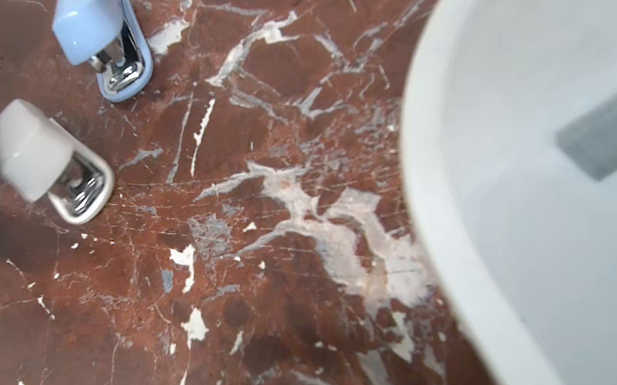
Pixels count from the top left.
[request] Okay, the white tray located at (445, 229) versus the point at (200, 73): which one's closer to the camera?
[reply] the white tray located at (445, 229)
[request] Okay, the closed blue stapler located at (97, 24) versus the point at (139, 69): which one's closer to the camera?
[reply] the closed blue stapler located at (97, 24)
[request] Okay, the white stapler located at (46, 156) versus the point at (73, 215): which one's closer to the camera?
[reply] the white stapler located at (46, 156)
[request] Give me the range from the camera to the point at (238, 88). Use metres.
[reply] 0.160 m
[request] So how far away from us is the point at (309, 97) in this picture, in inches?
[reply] 6.0 in
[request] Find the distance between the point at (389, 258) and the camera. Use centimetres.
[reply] 13.0 cm
